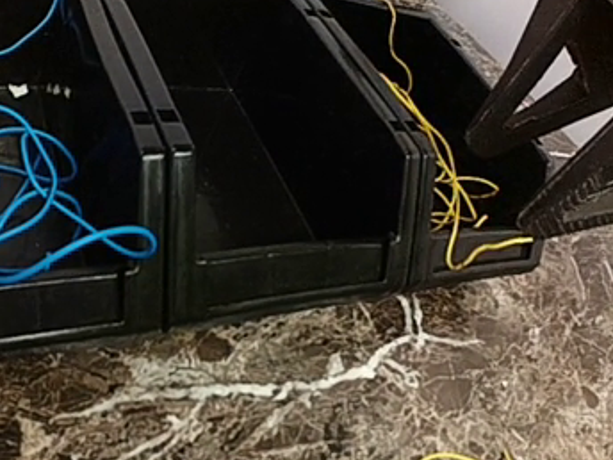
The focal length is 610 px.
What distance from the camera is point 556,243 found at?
44.7 cm

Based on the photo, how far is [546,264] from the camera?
42.0 cm

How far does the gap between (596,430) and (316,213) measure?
0.712ft

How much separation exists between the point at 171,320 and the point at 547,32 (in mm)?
176

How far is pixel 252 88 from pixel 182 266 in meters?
0.171

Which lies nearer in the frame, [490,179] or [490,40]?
[490,179]

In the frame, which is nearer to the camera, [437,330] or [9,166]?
[9,166]

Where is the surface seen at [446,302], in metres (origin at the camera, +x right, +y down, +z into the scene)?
(0.079, 0.040, 0.339)

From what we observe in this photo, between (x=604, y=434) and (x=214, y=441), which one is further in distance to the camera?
(x=604, y=434)

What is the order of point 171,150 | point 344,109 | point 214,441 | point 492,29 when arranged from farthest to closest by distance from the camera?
point 492,29 → point 344,109 → point 214,441 → point 171,150

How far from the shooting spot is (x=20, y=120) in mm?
268

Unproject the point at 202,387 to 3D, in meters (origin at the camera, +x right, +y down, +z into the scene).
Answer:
(-0.041, 0.063, 0.235)

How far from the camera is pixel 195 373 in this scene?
23.8 centimetres

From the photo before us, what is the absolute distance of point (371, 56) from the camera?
0.400m

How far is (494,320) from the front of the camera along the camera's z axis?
13.80 inches

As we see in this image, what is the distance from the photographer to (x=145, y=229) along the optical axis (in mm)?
196

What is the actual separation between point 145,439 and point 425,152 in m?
0.169

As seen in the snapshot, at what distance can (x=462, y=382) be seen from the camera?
30.5 centimetres

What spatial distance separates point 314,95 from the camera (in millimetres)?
308

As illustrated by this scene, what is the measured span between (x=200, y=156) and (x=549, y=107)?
0.176m

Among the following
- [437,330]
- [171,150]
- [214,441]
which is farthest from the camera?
[437,330]

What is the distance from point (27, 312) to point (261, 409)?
106mm

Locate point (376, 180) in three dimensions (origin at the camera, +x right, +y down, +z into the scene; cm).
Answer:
(3.2, -2.2, 27.9)
